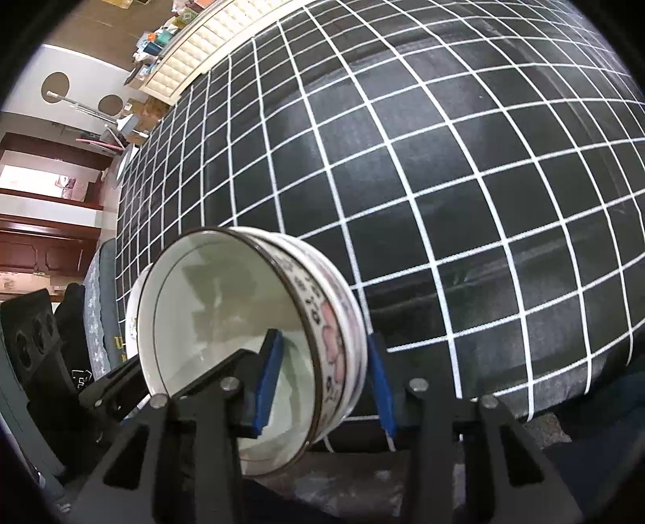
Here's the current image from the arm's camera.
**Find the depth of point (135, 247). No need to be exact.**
roughly 35 cm

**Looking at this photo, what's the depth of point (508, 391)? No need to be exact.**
roughly 11 cm

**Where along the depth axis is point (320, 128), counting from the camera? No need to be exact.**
roughly 19 cm

